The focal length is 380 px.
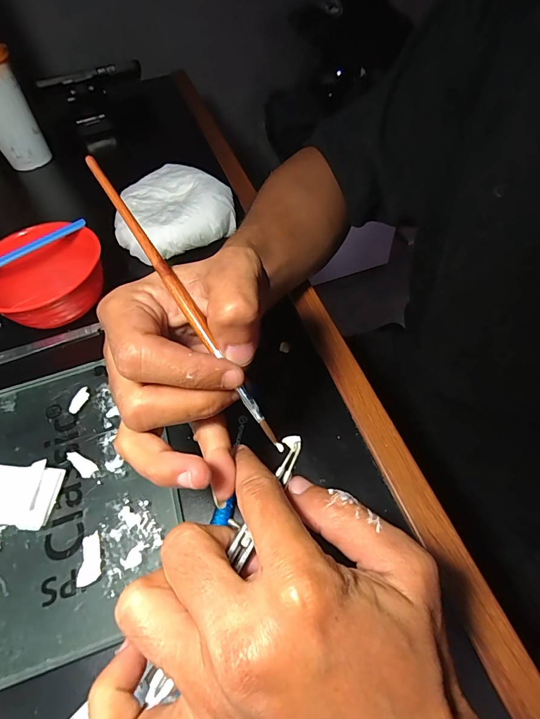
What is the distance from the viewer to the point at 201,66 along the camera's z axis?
0.934m

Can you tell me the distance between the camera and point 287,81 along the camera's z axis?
1.075 metres

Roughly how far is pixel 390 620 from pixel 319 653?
0.028 meters

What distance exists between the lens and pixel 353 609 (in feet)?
0.409

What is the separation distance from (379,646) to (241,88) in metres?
1.248

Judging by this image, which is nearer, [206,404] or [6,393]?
[206,404]

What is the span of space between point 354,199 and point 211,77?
2.887 ft

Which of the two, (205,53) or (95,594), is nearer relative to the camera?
(95,594)

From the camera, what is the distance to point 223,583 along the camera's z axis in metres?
0.134

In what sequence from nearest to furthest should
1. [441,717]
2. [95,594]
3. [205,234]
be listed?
[441,717], [95,594], [205,234]

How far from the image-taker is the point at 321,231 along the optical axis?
326 millimetres

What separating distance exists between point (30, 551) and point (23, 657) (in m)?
0.055

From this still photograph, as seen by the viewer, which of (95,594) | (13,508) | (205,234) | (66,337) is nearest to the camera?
(95,594)

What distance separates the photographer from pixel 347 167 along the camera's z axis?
33.2cm

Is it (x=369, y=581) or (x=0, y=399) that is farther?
(x=0, y=399)

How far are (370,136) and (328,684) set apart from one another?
13.82 inches

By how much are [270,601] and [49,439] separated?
233 mm

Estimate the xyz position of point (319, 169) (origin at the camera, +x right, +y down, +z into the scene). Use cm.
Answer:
(4.3, -16.7, 33.5)

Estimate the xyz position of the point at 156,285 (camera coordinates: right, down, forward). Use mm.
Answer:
(-56, -37, 189)

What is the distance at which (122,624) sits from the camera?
13.5 cm

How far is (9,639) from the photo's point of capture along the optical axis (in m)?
0.216

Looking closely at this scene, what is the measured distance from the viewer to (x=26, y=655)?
211 millimetres

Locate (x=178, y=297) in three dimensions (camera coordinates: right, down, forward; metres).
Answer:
(-0.044, -0.030, 0.185)
